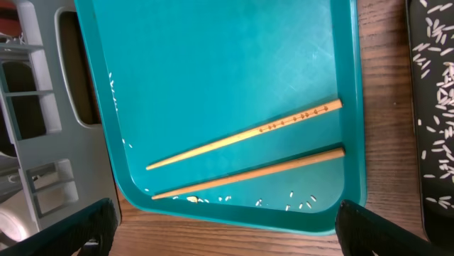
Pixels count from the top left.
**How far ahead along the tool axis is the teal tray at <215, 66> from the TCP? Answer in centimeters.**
The teal tray at <215, 66>: 16.4 centimeters.

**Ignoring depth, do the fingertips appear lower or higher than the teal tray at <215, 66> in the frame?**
In the frame, the fingertips appear lower than the teal tray at <215, 66>.

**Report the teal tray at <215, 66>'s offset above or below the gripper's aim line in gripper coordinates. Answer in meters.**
The up/down offset of the teal tray at <215, 66> from the tool axis, in gripper coordinates, is 0.030 meters up.

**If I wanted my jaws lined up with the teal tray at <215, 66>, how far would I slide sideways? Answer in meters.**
That's 0.011 meters to the left.

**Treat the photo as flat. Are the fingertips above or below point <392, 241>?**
In the photo, the fingertips are above point <392, 241>.

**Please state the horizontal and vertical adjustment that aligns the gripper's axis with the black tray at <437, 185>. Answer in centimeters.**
It's 15.7 centimeters to the right and 3.8 centimeters down.

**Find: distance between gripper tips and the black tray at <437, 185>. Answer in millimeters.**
174 millimeters away.

